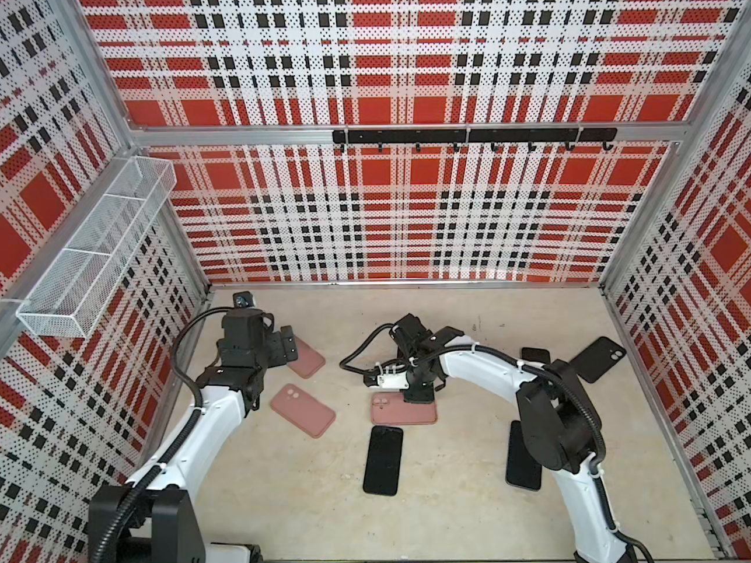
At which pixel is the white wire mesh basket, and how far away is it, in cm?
(77, 289), 71.1 cm
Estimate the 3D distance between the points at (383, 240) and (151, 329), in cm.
62.3
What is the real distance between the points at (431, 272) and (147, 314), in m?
0.76
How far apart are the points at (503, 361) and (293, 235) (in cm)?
73.9
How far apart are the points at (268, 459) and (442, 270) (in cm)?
71.1
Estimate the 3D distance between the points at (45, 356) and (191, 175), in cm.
51.3
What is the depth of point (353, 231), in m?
1.16
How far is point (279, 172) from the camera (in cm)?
100.6
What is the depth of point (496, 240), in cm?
118.9
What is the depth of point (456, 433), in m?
0.94
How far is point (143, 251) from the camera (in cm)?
99.8
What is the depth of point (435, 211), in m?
1.11
